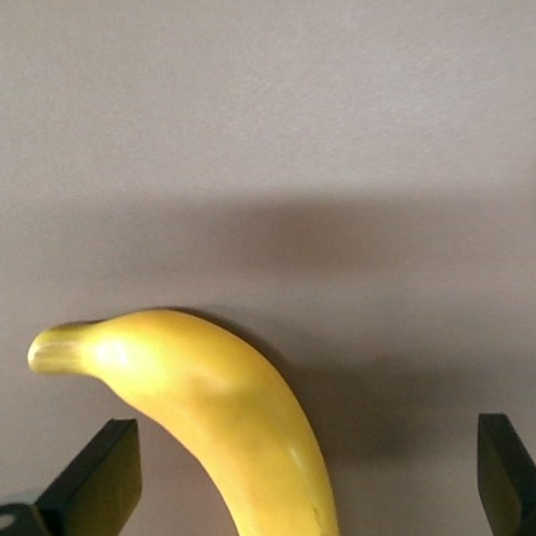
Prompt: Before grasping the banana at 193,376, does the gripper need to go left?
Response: Yes.

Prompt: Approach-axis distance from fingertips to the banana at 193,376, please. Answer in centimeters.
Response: 2.8

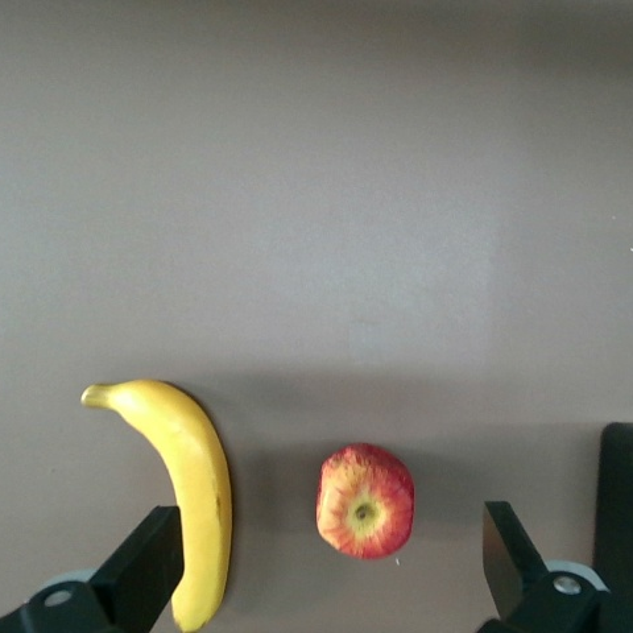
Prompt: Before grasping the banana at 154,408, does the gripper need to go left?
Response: Yes.

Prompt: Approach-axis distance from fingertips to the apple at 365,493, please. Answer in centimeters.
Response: 15.8

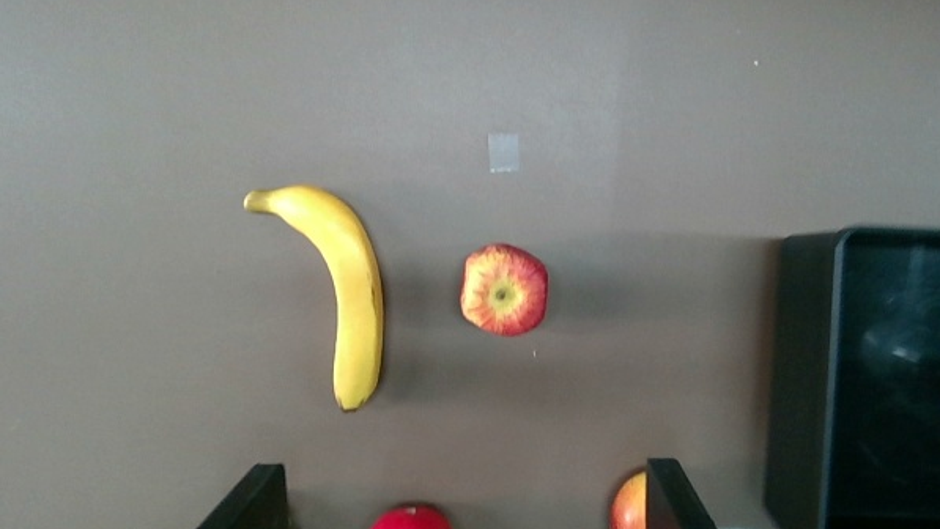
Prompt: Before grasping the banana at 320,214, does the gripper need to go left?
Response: Yes.

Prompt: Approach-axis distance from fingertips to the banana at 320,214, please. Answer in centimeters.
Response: 30.7

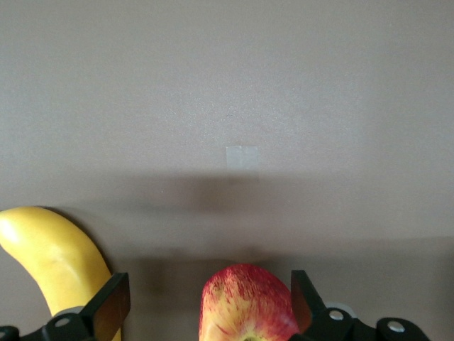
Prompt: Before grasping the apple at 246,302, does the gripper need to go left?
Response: No.

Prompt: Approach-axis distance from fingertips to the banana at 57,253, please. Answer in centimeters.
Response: 2.2

